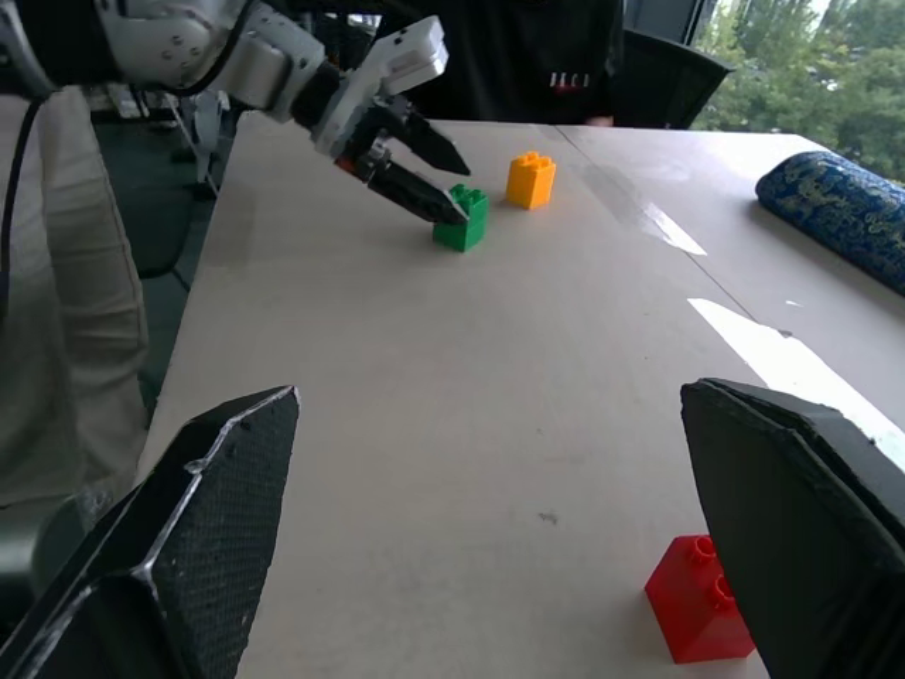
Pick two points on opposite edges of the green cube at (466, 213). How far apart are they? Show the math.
True size: about 4.7 cm
Endpoints: (451, 247), (477, 190)
Apparent size = sqrt((477 - 451)^2 + (247 - 190)^2) = 63 px
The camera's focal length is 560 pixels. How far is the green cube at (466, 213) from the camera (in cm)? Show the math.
Depth = focal length * true size / apparent size = 560 * 4.7 / 63 = 41.8 cm
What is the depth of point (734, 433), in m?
0.080
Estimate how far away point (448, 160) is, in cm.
43.5
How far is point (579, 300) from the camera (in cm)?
39.2
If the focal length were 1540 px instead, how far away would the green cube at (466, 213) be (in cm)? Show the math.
Depth = focal length * true size / apparent size = 1540 * 4.7 / 63 = 114.9 cm
